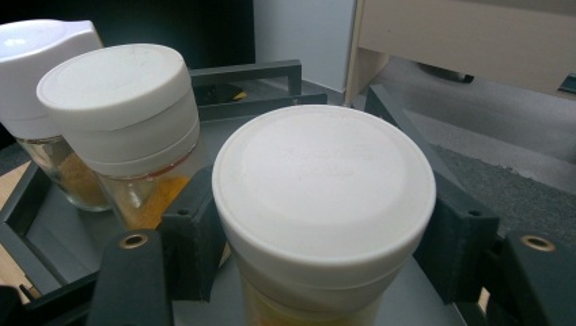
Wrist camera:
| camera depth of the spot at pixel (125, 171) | 5 inches |
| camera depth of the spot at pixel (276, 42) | 68 inches |
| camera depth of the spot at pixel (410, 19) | 48 inches |
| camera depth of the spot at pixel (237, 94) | 69 inches |
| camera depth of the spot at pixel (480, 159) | 56 inches |
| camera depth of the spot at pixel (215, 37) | 61 inches |
